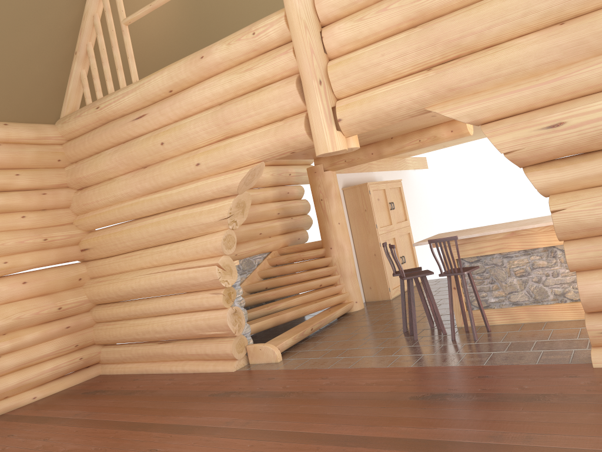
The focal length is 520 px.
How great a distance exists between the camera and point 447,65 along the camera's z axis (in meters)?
5.38

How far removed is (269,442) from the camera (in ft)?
15.2

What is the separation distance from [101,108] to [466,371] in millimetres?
6629

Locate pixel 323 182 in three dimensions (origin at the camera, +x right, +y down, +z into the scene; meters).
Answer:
(0.43, -0.84, 10.09)

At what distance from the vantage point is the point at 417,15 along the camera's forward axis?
5.54 metres

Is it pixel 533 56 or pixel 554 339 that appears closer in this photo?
pixel 533 56

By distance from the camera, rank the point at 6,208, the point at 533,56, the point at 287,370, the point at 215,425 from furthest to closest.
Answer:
the point at 6,208 > the point at 287,370 > the point at 215,425 > the point at 533,56

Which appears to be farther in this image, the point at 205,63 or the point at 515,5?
the point at 205,63

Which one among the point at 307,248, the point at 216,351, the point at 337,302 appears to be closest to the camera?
the point at 216,351

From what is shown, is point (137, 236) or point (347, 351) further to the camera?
point (137, 236)

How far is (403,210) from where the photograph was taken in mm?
11900

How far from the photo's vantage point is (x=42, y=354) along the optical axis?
27.0ft

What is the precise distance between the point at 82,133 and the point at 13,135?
3.40 feet

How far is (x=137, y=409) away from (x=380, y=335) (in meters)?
3.48

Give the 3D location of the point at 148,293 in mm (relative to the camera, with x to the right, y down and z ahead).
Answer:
(-2382, 1051, 8141)

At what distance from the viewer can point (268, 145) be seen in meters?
6.63

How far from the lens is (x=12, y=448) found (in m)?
5.92

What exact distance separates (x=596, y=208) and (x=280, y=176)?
7.09m

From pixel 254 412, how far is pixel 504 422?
100.0 inches

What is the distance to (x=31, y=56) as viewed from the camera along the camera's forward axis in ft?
26.7

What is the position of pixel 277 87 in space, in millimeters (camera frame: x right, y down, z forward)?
(-295, -1718, 6468)

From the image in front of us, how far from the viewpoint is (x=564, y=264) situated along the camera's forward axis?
6.54 metres

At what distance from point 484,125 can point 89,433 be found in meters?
5.46
